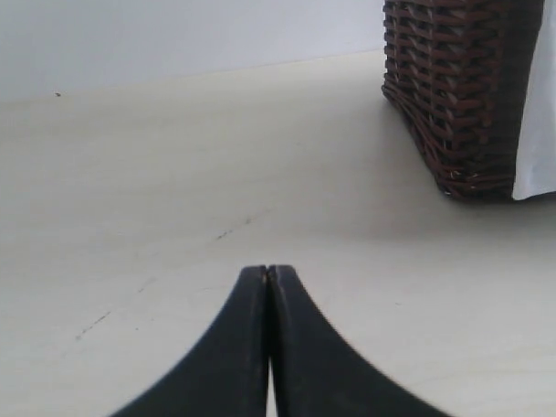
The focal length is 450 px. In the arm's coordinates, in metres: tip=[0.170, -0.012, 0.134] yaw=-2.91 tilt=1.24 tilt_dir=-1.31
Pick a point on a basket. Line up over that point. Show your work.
Basket: pixel (456, 81)
Where the gripper would land: below the image
Gap right in the image ≈ 0.141 m
Gap up in the image ≈ 0.244 m
Image right, in the arm's axes = (cos(yaw), sin(yaw)) = (cos(-2.91), sin(-2.91)) = (-0.973, -0.230)
Image up, in the arm's axes = (-sin(yaw), cos(yaw)) = (0.230, -0.973)
Move = gap right · image right + gap up · image up = 0.141 · (-0.973, -0.230) + 0.244 · (0.230, -0.973) = (-0.081, -0.270) m
New position = tip + move = (0.170, -0.012) + (-0.081, -0.270) = (0.089, -0.282) m
Length of the move = √((-0.081)² + (-0.270)²) = 0.282 m
Already lined up (within 0.02 m)? 0.282 ≥ 0.02, so no
